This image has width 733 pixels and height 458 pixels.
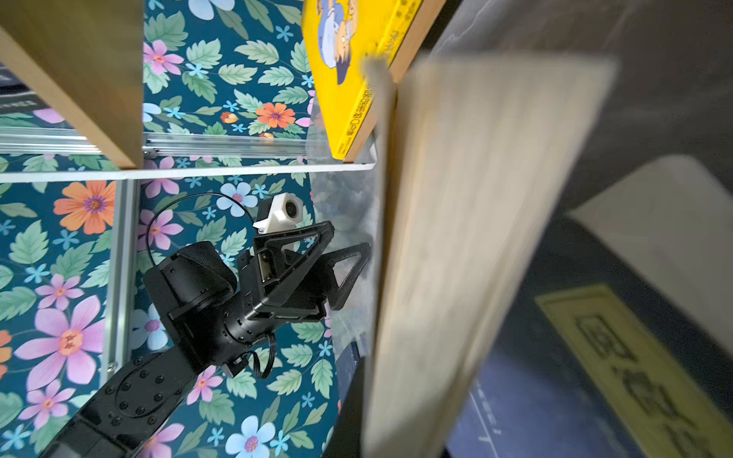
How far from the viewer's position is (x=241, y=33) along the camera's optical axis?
42.3cm

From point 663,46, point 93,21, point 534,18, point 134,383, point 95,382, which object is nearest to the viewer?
point 663,46

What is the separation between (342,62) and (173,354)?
28.7 centimetres

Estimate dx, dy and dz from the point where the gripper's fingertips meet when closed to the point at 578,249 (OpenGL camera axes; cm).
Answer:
(7.7, 4.1, -0.5)

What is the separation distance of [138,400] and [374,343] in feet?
0.96

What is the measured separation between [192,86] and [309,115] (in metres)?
0.23

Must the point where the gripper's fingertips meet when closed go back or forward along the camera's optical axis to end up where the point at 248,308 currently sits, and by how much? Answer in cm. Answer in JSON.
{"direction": "forward", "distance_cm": 13.0}

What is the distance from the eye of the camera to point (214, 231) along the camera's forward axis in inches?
24.13

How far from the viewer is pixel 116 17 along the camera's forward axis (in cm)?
18.1

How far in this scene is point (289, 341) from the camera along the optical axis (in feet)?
2.00

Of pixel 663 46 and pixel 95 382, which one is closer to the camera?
pixel 663 46

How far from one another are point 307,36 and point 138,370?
32.9 cm

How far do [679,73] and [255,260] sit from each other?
0.849ft

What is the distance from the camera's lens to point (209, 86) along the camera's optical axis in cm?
50.6

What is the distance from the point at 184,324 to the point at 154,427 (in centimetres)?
8.2

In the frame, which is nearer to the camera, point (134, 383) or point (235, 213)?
point (134, 383)

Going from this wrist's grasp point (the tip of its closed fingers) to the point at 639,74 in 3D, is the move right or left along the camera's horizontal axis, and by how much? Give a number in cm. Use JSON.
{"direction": "right", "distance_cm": 8.2}

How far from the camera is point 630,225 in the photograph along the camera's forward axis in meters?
0.09

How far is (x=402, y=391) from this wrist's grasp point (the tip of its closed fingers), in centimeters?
3.3

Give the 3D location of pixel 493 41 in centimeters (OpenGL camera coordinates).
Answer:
(5.8, 8.5, -12.9)

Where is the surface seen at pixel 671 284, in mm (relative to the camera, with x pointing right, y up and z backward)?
(89, -17, -77)

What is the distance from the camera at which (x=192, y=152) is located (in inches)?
24.62

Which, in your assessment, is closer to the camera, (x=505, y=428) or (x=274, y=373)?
(x=505, y=428)

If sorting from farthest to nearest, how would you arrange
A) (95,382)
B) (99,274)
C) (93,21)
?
1. (99,274)
2. (95,382)
3. (93,21)

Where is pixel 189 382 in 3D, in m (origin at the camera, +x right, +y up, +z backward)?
(-0.177, -0.140, -0.241)

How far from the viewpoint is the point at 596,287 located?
0.312 ft

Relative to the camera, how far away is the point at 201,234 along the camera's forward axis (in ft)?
1.97
